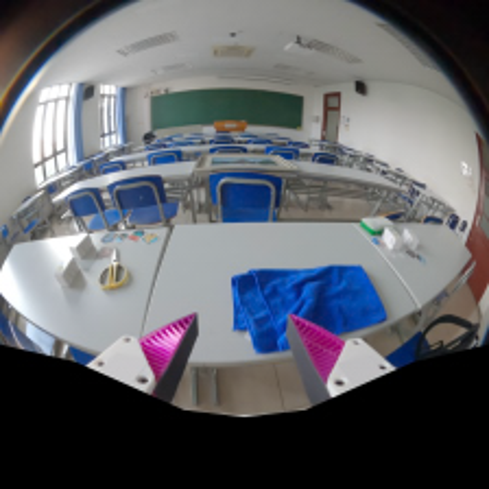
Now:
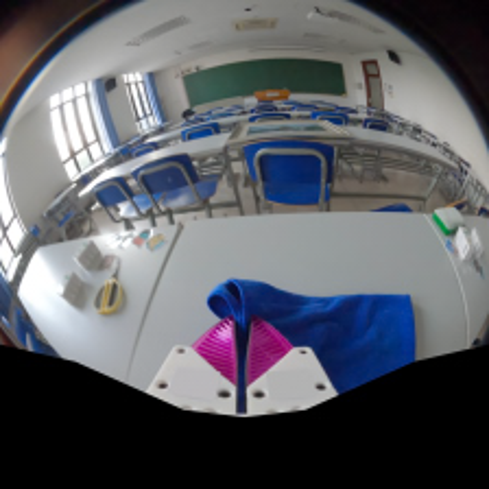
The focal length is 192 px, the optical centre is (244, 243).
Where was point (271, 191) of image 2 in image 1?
[228, 214]
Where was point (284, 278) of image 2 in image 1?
[252, 257]
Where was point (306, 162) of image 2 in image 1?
[259, 190]
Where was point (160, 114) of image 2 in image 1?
[123, 134]
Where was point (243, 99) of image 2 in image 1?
[202, 128]
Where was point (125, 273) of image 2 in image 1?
[125, 260]
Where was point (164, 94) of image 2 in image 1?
[131, 114]
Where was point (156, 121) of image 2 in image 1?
[118, 140]
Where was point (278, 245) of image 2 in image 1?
[245, 240]
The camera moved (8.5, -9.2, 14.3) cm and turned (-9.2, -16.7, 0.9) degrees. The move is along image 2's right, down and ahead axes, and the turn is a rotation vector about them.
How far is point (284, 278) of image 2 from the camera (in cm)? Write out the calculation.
In image 1: (252, 257)
Lens distortion: small
Corrected for the turn = (252, 257) rotated by (9.2, 16.7, -0.9) degrees = (311, 225)
Disparity in y = 225 - 278 = -53 px
Pixels from centre = 225 - 243 = -18 px
Depth = (focal length * move down - pixels from centre * move ahead) / disparity = (192 * (-9.2) - (-18) * 14.3) / (-53) = (-1766.4 - (-257.4)) / (-53) = -1509 / (-53) = 28.5 cm
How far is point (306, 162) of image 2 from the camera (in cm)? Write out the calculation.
In image 1: (259, 190)
Lens distortion: too large to triangulate
Depth ~ 70.6 cm
